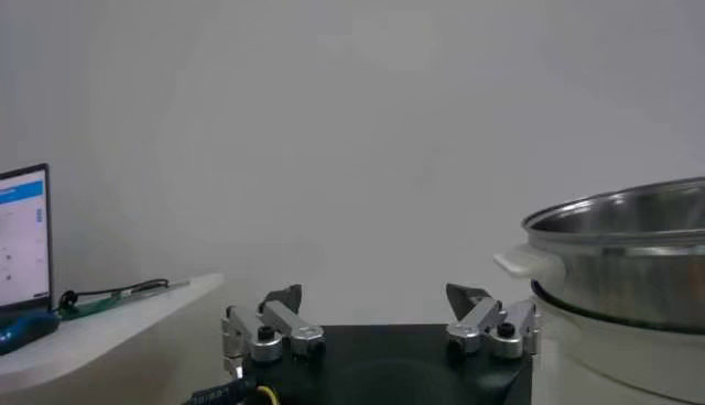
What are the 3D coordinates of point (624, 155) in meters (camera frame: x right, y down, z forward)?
(0.481, -0.094, 0.639)

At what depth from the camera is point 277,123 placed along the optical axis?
2.298 ft

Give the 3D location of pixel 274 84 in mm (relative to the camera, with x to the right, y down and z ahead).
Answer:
(-150, -239, 698)

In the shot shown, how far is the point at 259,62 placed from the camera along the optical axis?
0.70 m

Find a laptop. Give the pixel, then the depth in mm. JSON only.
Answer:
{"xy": [22, 252], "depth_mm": 607}

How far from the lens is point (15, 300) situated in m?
0.59

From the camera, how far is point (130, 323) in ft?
1.29

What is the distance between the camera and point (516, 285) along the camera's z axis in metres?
0.67

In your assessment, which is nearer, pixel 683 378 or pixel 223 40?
pixel 683 378

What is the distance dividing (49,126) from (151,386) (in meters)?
0.59

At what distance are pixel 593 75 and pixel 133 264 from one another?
0.96m

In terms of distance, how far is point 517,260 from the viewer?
0.37 metres

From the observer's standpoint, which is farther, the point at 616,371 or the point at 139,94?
the point at 139,94

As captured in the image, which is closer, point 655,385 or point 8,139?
point 655,385

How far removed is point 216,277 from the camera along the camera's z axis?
25.03 inches

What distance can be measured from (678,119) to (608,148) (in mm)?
117

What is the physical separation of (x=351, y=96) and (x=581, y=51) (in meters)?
0.42

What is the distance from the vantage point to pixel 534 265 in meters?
0.34
